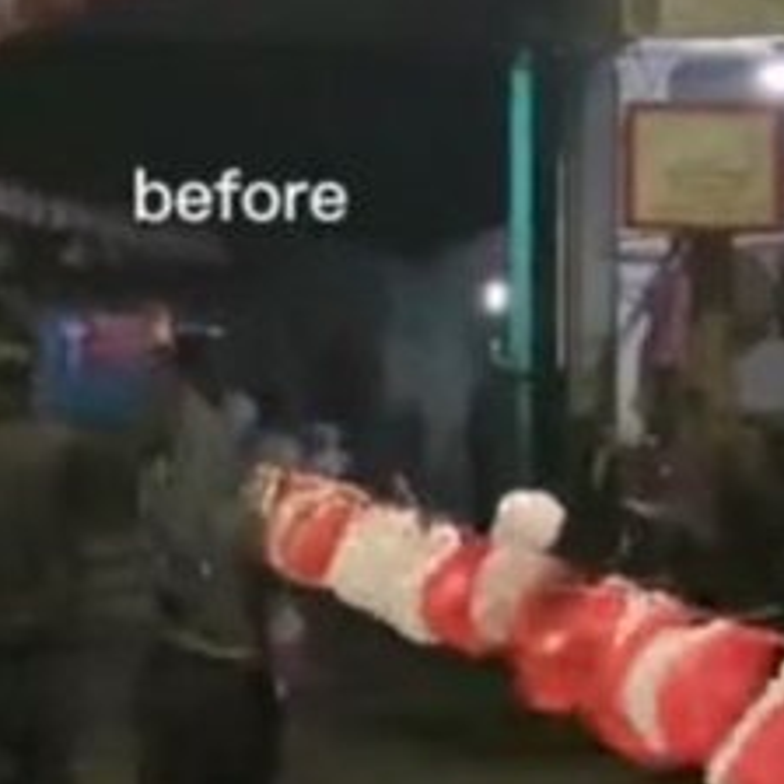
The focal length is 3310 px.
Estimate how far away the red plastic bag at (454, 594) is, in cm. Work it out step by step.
Opposite edges: (466, 532), (456, 654)
Actual span ≈ 29.3 cm
Span in pixels = √((466 − 456)² + (654 − 532)²) = 122 px
Depth = focal length × actual span ÷ span in pixels = 3310 × 29.3 ÷ 122 = 794.9 cm
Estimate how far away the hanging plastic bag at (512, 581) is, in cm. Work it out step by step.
Opposite edges: (540, 488), (488, 655)
Actual span ≈ 39.8 cm
Span in pixels = √((540 − 488)² + (655 − 488)²) = 175 px
Depth = focal length × actual span ÷ span in pixels = 3310 × 39.8 ÷ 175 = 752.8 cm
